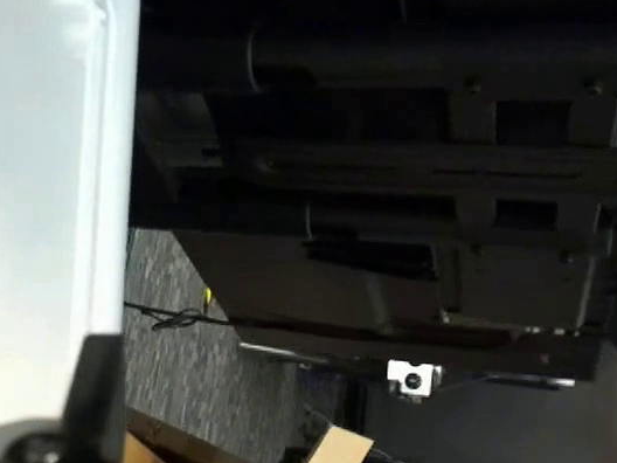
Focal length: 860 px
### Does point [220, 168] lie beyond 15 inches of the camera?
Yep

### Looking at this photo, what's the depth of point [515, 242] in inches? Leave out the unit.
35.0

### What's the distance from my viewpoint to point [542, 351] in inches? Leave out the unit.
51.4

